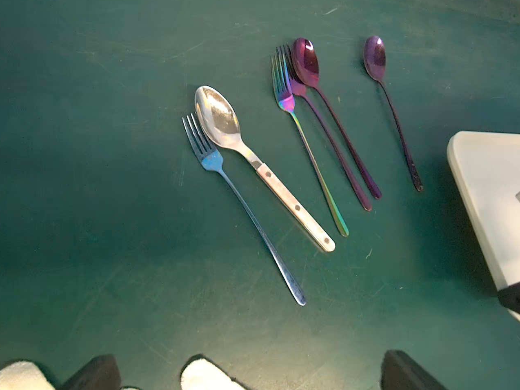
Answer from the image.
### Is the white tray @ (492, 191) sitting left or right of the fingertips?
Right.

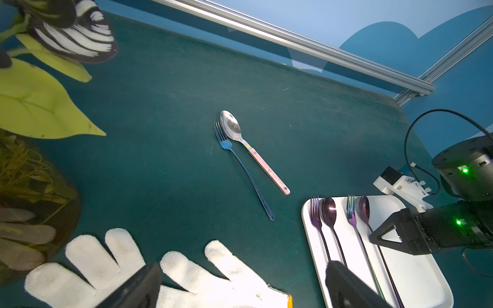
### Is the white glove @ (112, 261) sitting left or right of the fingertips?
Left.

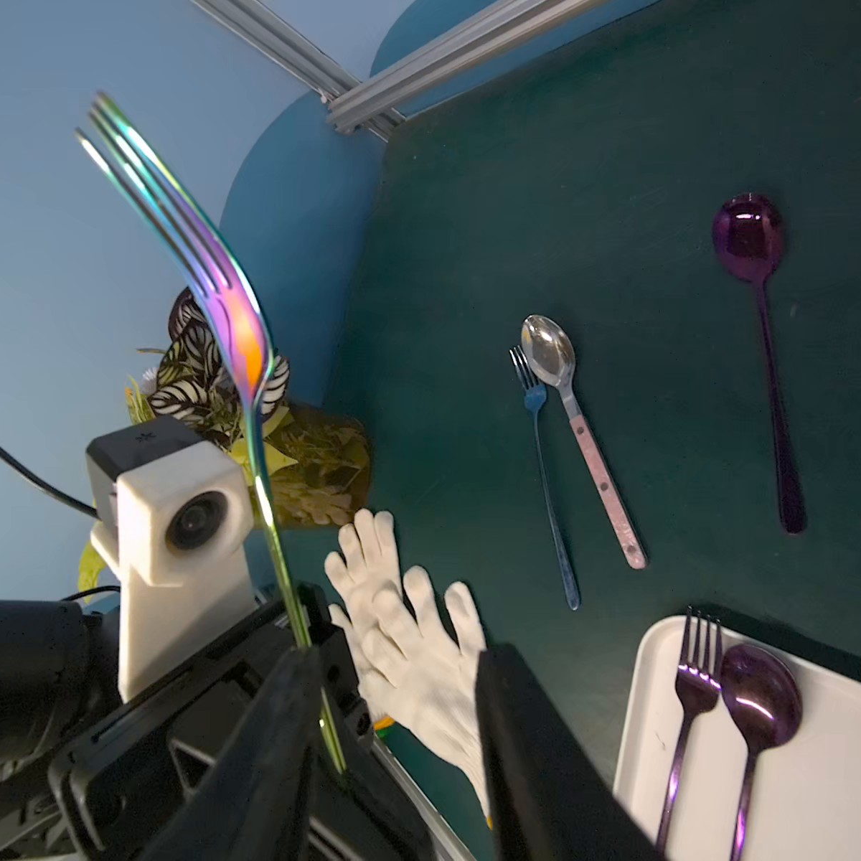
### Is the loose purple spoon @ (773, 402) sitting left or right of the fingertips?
Right.

